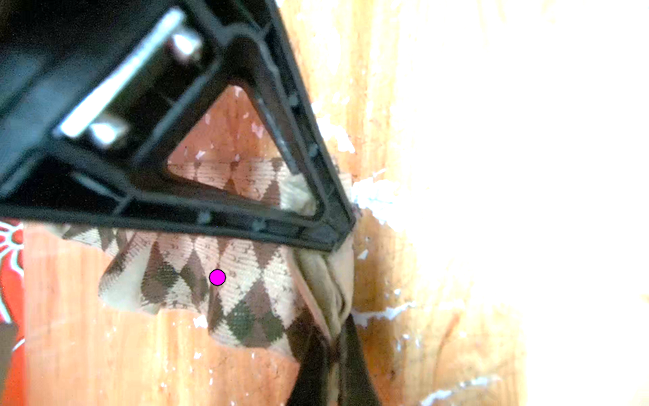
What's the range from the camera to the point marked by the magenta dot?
around 0.11 metres
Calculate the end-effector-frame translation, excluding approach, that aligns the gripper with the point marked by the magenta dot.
left: 0.05 metres, up: 0.00 metres
